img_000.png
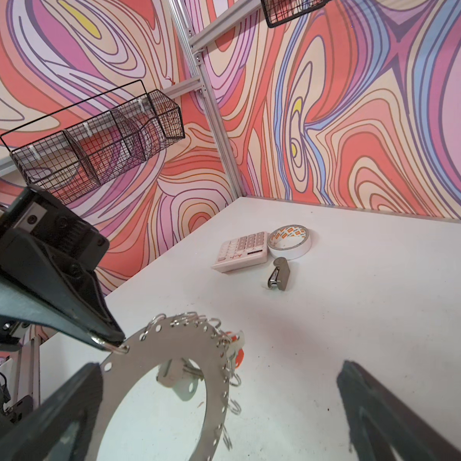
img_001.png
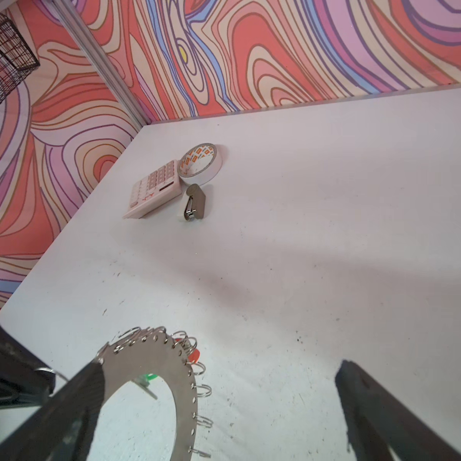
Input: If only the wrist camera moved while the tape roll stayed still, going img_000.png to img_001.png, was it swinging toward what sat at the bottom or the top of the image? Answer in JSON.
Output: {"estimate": "the bottom"}
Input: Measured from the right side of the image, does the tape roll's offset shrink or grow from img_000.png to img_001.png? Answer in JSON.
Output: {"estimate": "grow"}
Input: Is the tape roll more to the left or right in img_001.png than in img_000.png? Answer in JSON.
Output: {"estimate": "left"}
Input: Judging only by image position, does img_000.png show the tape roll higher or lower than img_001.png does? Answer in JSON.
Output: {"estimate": "lower"}
